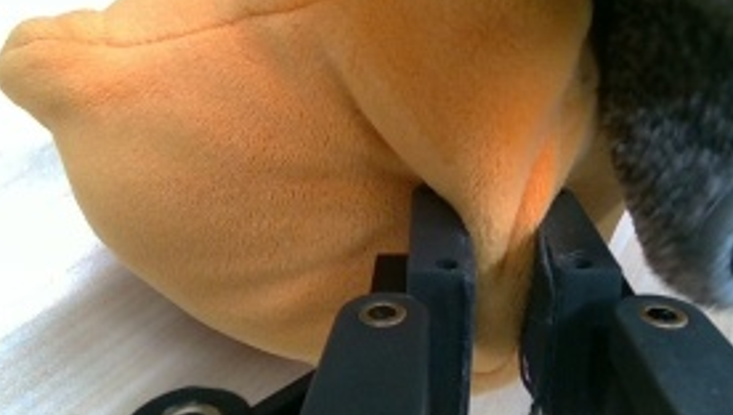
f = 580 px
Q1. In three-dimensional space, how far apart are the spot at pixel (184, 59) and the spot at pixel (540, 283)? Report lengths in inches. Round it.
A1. 3 inches.

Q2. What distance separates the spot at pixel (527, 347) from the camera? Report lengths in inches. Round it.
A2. 3 inches.

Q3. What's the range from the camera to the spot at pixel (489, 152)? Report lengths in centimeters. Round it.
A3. 8 centimeters.

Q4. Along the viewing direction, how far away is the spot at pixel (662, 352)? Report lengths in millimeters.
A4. 60 millimeters.

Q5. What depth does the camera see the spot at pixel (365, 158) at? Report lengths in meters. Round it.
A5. 0.10 meters.

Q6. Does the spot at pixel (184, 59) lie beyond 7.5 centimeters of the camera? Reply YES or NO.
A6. YES.

